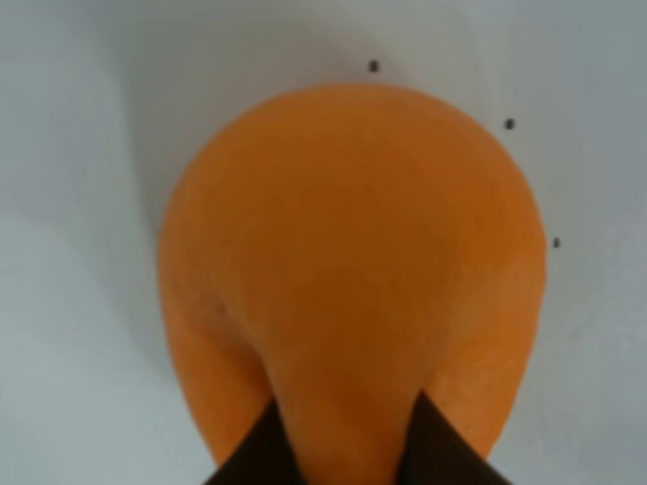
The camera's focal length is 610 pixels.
What's the z-distance of pixel (263, 58) from the camera?
Approx. 13.3 cm

Between pixel (125, 193) and pixel (525, 444), which is nearer the lens?
Pixel (125, 193)

What is the depth value of pixel (467, 149)?
Approx. 13.5 cm

